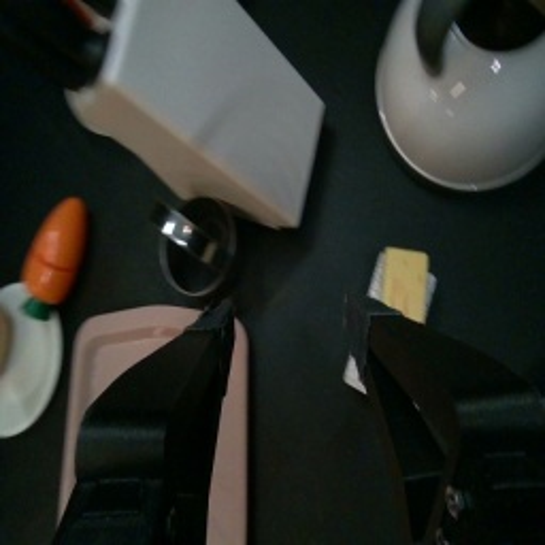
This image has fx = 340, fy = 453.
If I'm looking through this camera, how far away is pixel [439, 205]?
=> 24.3 centimetres
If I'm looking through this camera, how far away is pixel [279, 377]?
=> 24.8 centimetres
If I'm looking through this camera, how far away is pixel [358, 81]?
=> 27.4 centimetres
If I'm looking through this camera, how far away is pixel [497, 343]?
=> 22.1 centimetres
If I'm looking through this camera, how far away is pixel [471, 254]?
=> 23.4 centimetres
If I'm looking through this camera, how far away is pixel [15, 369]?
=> 30.9 centimetres
